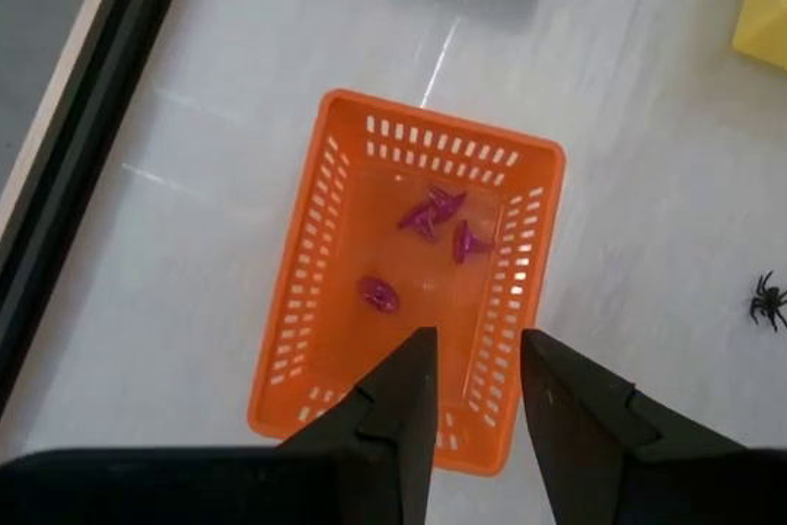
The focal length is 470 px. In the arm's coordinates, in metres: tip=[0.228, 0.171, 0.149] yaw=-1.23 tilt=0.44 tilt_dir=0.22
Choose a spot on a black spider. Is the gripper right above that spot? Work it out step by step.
Black spider: at (770, 301)
Going straight down, the gripper lands at: (442, 326)
Error right in the picture ≈ 0.198 m
Error up in the picture ≈ 0.013 m
Picture right, in the arm's axes = (cos(yaw), sin(yaw)) = (cos(-1.23), sin(-1.23)) = (0.334, -0.942)
Picture up, in the arm's axes = (-sin(yaw), cos(yaw)) = (0.942, 0.334)
Move = error right × picture right + error up × picture up = 0.198 × (0.334, -0.942) + 0.013 × (0.942, 0.334) = (0.078, -0.182) m
New position = tip + move = (0.228, 0.171) + (0.078, -0.182) = (0.306, -0.011) m
Distance to move = √(0.078² + (-0.182)²) = 0.198 m
Lined up (within 0.02 m)? 0.198 ≥ 0.02, so no
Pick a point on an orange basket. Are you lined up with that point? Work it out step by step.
Orange basket: at (405, 277)
Going straight down, the gripper lands at: (442, 326)
Error right in the picture ≈ -0.020 m
Error up in the picture ≈ 0.026 m
Picture right, in the arm's axes = (cos(yaw), sin(yaw)) = (cos(-1.23), sin(-1.23)) = (0.334, -0.942)
Picture up, in the arm's axes = (-sin(yaw), cos(yaw)) = (0.942, 0.334)
Move = error right × picture right + error up × picture up = -0.020 × (0.334, -0.942) + 0.026 × (0.942, 0.334) = (0.018, 0.028) m
New position = tip + move = (0.228, 0.171) + (0.018, 0.028) = (0.246, 0.199) m
Distance to move = √(0.018² + 0.028²) = 0.033 m
Lined up (within 0.02 m)? 0.033 ≥ 0.02, so no
